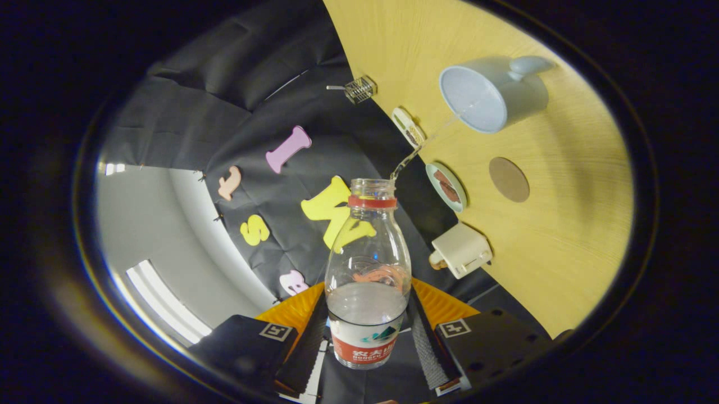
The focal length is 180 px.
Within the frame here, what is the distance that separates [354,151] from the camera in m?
0.80

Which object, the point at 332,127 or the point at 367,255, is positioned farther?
the point at 332,127

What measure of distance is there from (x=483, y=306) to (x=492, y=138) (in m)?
0.99

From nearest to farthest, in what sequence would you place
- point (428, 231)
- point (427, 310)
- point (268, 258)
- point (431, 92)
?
point (427, 310), point (431, 92), point (428, 231), point (268, 258)

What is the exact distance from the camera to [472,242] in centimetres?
49.2

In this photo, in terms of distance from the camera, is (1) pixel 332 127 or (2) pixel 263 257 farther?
(2) pixel 263 257

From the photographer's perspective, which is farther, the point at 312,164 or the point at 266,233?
the point at 266,233

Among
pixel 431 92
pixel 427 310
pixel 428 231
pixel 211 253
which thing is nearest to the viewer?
pixel 427 310

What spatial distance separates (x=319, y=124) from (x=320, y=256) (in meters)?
0.81

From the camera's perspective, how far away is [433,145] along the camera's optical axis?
487 millimetres

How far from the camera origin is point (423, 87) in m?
0.27

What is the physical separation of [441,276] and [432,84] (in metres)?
0.93

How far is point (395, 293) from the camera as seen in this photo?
0.10 meters

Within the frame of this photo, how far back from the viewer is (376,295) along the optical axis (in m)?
0.10

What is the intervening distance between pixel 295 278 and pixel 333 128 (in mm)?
1053

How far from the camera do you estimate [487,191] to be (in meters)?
0.35

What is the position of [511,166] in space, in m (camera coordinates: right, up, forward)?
(0.220, 0.073, 0.205)

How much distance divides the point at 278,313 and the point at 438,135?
48.2 centimetres

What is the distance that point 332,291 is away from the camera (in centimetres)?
10.6

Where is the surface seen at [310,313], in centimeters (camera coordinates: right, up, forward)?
(-3.2, -7.1, 8.9)

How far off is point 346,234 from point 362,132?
0.79 m

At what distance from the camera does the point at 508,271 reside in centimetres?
45.8

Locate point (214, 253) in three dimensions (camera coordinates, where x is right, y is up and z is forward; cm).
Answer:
(-146.1, -49.4, 129.1)
